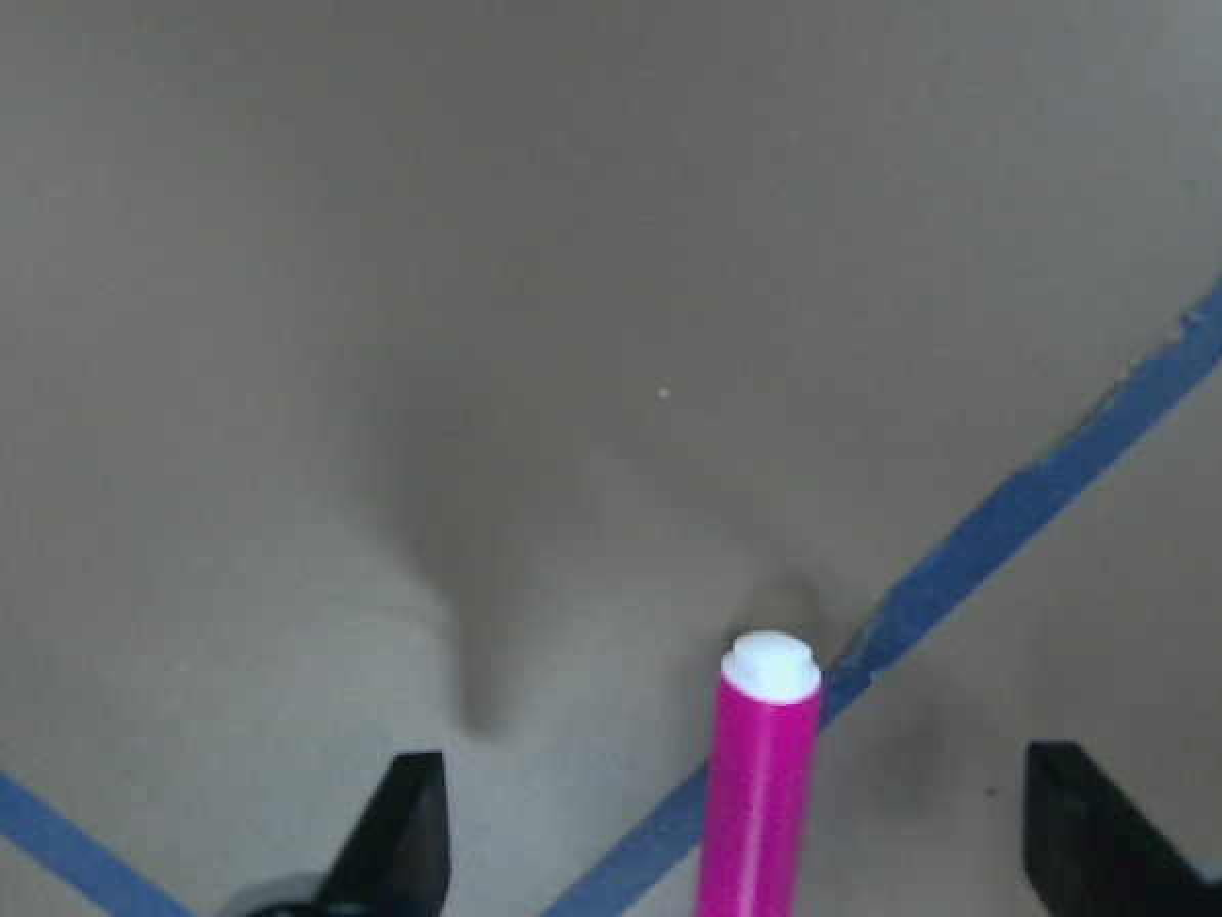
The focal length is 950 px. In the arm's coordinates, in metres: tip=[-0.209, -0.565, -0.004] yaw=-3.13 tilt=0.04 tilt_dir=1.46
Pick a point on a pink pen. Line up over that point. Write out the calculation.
Pink pen: pixel (756, 784)
Spot straight below the gripper: (729, 768)
Gap right in the image ≈ 0.003 m
Gap up in the image ≈ 0.006 m
Image right, in the arm's axes = (cos(yaw), sin(yaw)) = (cos(-3.13), sin(-3.13)) = (-1.000, -0.012)
Image up, in the arm's axes = (-sin(yaw), cos(yaw)) = (0.012, -1.000)
Move = gap right × image right + gap up × image up = 0.003 × (-1.000, -0.012) + 0.006 × (0.012, -1.000) = (-0.003, -0.006) m
Target = tip + move = (-0.209, -0.565) + (-0.003, -0.006) = (-0.212, -0.571) m
Length of the move = √((-0.003)² + (-0.006)²) = 0.007 m
Lined up before moving (within 0.02 m)? 0.007 < 0.02, so yes
